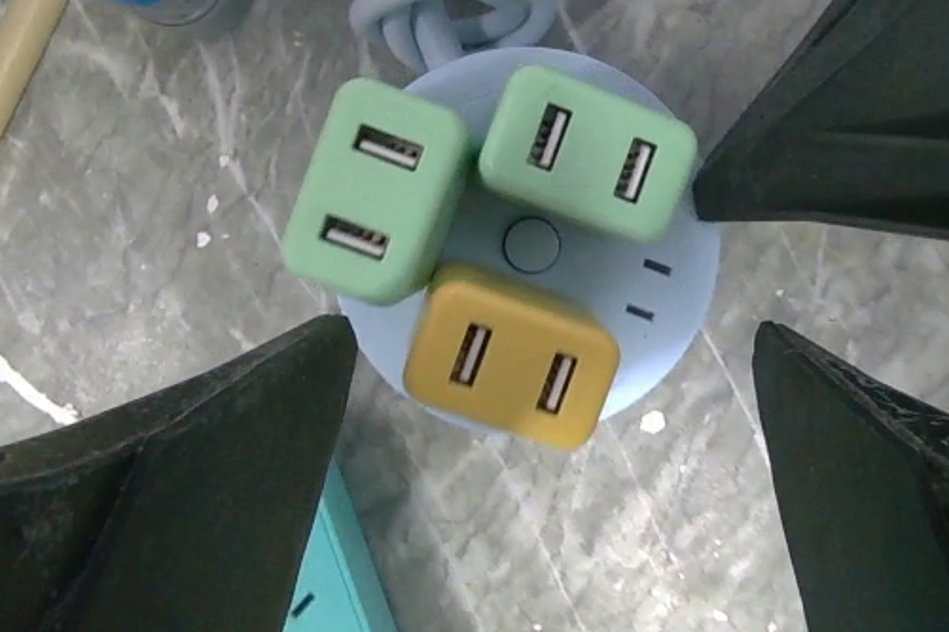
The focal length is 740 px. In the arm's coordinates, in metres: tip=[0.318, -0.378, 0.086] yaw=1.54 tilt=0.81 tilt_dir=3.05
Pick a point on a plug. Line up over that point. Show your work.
Plug: pixel (603, 161)
Going straight down, the gripper lands at: (587, 346)
Gap right in the picture ≈ 0.004 m
Gap up in the picture ≈ 0.036 m
Picture right, in the arm's axes = (cos(yaw), sin(yaw)) = (cos(1.54), sin(1.54)) = (0.031, 1.000)
Picture up, in the arm's axes = (-sin(yaw), cos(yaw)) = (-1.000, 0.031)
Move = gap right × picture right + gap up × picture up = 0.004 × (0.031, 1.000) + 0.036 × (-1.000, 0.031) = (-0.036, 0.005) m
Target = tip + move = (0.318, -0.378) + (-0.036, 0.005) = (0.282, -0.373) m
Distance to move = √((-0.036)² + 0.005²) = 0.036 m
Already lined up (within 0.02 m)? 0.036 ≥ 0.02, so no
